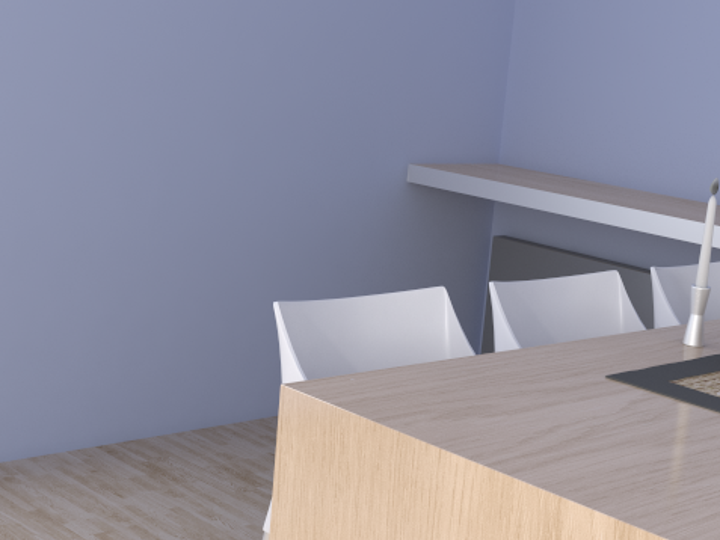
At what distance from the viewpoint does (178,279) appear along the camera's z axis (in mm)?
4097

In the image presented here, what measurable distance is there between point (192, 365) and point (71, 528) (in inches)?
35.5

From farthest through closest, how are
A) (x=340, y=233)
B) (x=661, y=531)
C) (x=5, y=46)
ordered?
(x=340, y=233) > (x=5, y=46) > (x=661, y=531)

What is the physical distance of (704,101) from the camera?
4.25 metres

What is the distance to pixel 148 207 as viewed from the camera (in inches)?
157

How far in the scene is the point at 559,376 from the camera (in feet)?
7.78

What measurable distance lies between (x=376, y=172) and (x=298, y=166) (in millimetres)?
341

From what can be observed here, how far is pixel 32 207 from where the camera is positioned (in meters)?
3.73

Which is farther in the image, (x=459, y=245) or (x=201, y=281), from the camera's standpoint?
(x=459, y=245)

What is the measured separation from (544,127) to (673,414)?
269 centimetres

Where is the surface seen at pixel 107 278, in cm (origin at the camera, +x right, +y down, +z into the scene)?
(-73, 2, 393)

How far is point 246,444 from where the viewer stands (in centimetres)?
414

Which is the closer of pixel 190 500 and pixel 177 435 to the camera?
pixel 190 500

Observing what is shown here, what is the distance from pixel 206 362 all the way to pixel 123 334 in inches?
12.8

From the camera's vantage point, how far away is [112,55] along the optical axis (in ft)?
12.5

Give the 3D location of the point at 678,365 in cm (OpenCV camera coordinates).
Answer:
(61, 18, 251)

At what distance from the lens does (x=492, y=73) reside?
4.83 meters

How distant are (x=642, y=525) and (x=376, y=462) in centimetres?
48

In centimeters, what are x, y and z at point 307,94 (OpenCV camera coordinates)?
(-17, -56, 428)

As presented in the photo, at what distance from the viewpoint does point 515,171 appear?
4.73m

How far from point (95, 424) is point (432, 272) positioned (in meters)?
1.40

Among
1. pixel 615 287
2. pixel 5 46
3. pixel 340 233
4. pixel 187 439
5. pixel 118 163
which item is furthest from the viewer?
pixel 340 233

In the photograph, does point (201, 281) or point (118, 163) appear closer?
point (118, 163)
